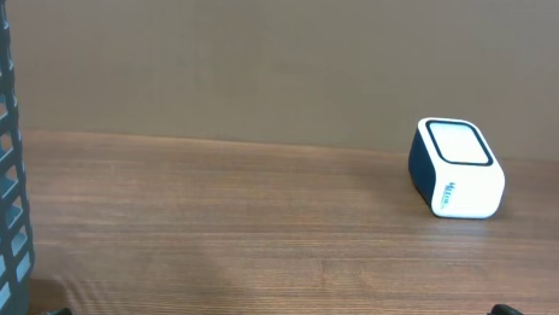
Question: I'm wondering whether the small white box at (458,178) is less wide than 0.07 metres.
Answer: Nope

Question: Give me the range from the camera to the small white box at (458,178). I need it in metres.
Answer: Approx. 0.460 metres

